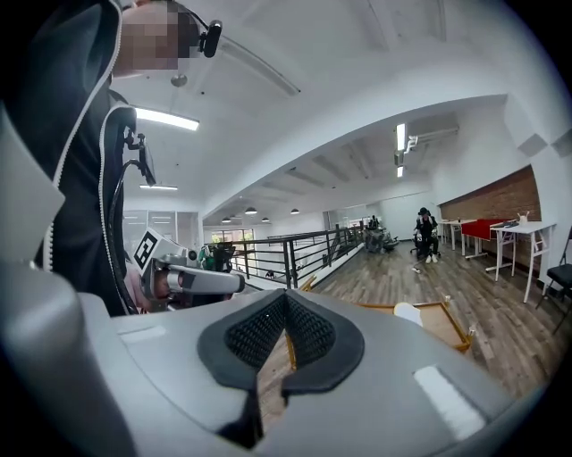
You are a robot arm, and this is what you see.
Q: At what distance from the camera does point [187, 160] appear? No need to be exact.
A: 3.4 meters
Q: what depth is point [182, 174] at
No need to be exact.
A: 4.1 meters
Q: What's the distance to point [227, 150] from the camera position? No need to be exact.
A: 3.4 meters
Q: Point [180, 142]: less than 2 meters from camera? (Y/N)
A: N
Q: Which is nearest the camera out of point [218, 153] and point [204, 133]?
A: point [204, 133]
Q: Where along the depth axis is point [243, 129], counting from the camera? No need to be exact.
A: 2.7 meters
Q: Distance, point [218, 153] to point [243, 129]? No need to be exact.
A: 1.3 meters
Q: What distance separates point [180, 142] from point [182, 174]? No need to be exact.
A: 1.9 meters
